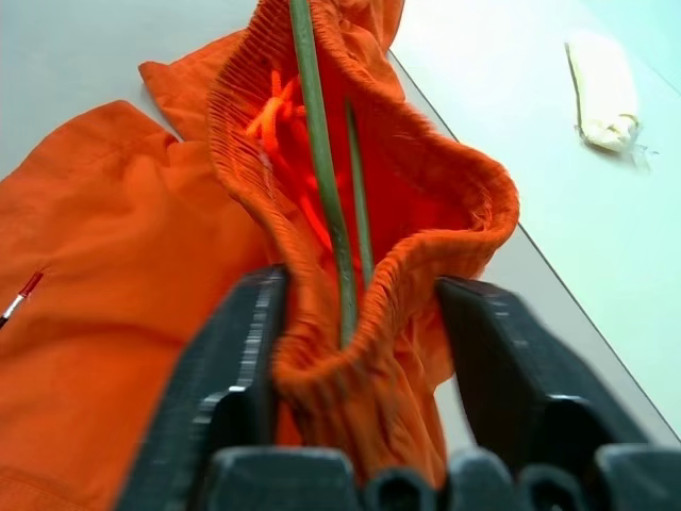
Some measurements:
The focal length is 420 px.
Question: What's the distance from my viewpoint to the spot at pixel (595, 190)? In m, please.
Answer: The camera sees the spot at pixel (595, 190) at a depth of 0.392 m.

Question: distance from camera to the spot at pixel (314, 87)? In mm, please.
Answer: From the viewpoint of this photo, the spot at pixel (314, 87) is 117 mm away.

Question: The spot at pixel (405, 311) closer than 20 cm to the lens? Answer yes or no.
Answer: Yes.

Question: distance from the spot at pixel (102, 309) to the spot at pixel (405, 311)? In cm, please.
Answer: The distance of the spot at pixel (102, 309) from the spot at pixel (405, 311) is about 14.9 cm.

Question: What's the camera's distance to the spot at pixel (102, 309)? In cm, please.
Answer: The depth of the spot at pixel (102, 309) is 18.6 cm.

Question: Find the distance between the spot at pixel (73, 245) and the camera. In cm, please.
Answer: Looking through the camera, the spot at pixel (73, 245) is about 19.3 cm away.

